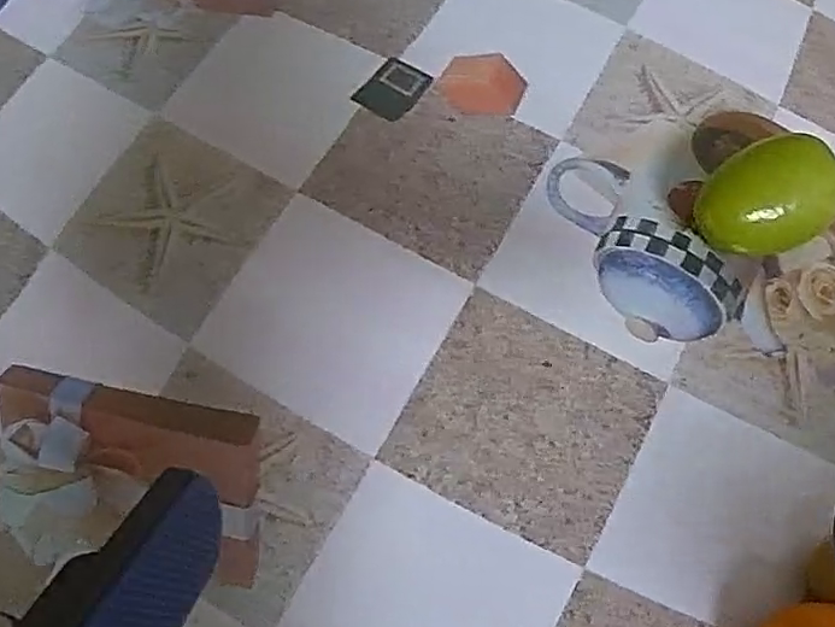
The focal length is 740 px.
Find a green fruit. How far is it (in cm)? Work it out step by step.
Location: (772, 194)
Edge pixels: (742, 148), (795, 246)
Size in pixels = √((795 − 742)² + (246 − 148)²) = 111 px
Real size ≈ 3.5 cm
Depth = focal length × real size ÷ size in pixels = 740 × 3.5 ÷ 111 = 23.3 cm
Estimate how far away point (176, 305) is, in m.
0.213
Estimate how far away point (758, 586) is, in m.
0.196
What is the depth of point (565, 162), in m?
0.250
